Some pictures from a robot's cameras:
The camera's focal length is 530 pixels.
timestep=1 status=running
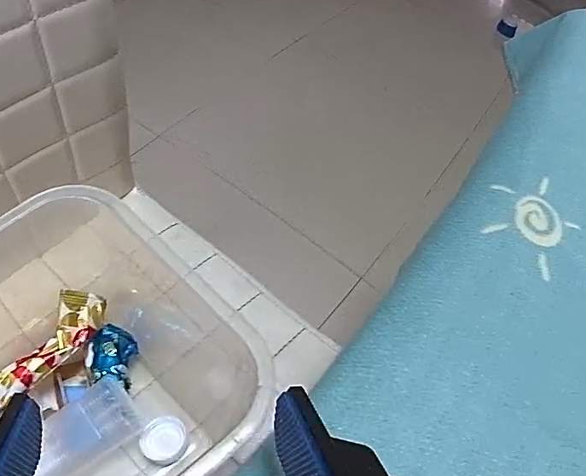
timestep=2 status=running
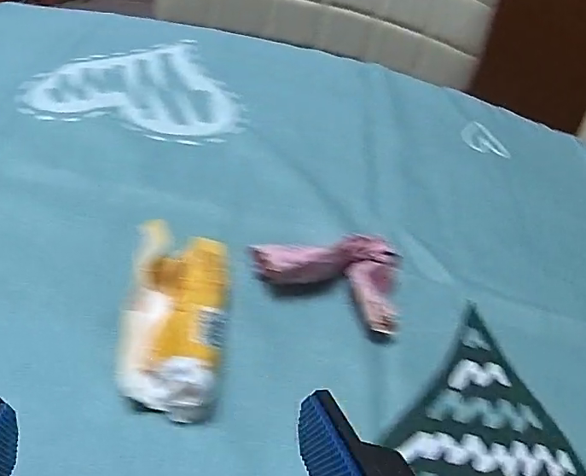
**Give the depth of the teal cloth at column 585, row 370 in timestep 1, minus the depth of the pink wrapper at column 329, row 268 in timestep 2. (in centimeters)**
-11 centimetres.

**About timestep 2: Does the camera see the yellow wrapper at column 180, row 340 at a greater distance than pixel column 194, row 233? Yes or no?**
No.

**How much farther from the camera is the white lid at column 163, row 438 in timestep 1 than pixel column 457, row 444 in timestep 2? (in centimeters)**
16 centimetres.

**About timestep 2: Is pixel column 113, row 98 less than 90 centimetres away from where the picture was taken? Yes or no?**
Yes.

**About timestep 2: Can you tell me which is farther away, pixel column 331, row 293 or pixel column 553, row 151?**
Pixel column 553, row 151.

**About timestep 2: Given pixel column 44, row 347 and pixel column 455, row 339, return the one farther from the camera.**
Pixel column 455, row 339.

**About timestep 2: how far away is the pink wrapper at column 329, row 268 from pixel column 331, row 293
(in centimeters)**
Approx. 2 centimetres.

